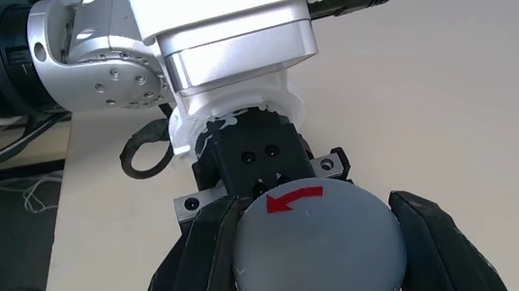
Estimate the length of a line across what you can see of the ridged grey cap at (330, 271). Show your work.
True span ~ 4.5 cm
Opposite edges: (234, 271), (405, 271)
Span in the image = 405 - 234 = 171 px
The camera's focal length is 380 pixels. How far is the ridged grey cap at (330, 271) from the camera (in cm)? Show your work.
Distance from the camera = focal length * true span / span in the image = 380 * 4.5 / 171 = 10.0 cm
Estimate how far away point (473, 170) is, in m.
0.373
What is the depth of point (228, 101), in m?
0.161
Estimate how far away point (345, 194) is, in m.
0.116
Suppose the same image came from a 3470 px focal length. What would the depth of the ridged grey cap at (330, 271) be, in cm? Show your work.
Distance from the camera = focal length * true span / span in the image = 3470 * 4.5 / 171 = 91.3 cm
